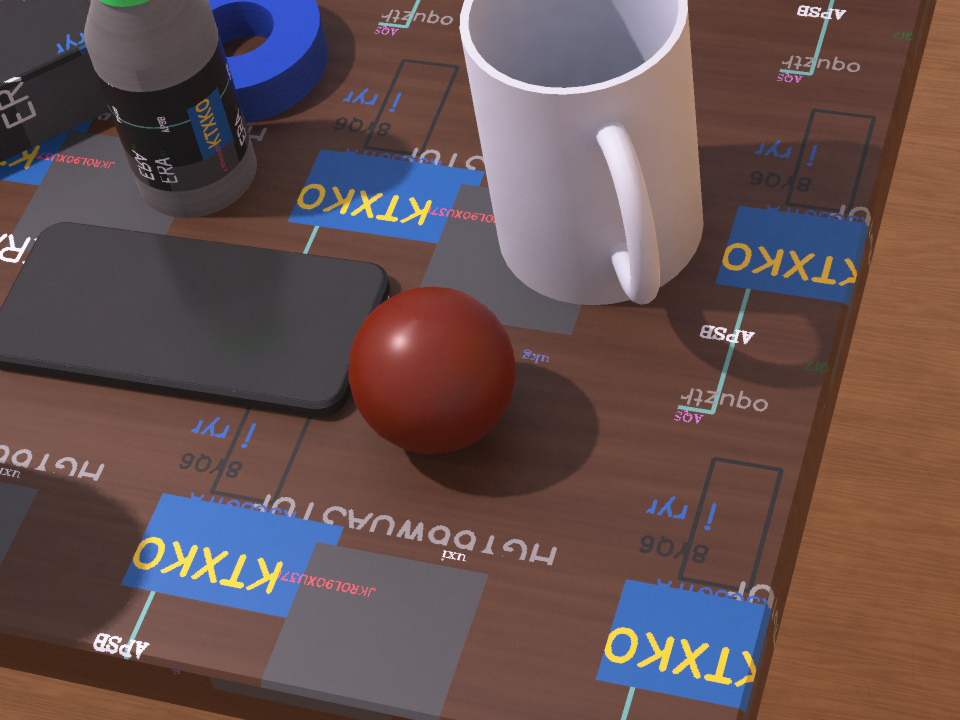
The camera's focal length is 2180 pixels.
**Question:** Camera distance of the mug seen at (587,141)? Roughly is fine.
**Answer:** 72 cm

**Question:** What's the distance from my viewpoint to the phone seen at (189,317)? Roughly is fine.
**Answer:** 80 cm

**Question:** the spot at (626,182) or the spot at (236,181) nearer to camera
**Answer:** the spot at (626,182)

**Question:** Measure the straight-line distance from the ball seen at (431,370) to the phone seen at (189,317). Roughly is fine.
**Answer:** 12 cm

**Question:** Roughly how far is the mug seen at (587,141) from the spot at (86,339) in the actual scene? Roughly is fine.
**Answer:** 21 cm

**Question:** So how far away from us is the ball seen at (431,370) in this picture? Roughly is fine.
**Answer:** 71 cm

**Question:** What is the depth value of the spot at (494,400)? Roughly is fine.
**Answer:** 72 cm

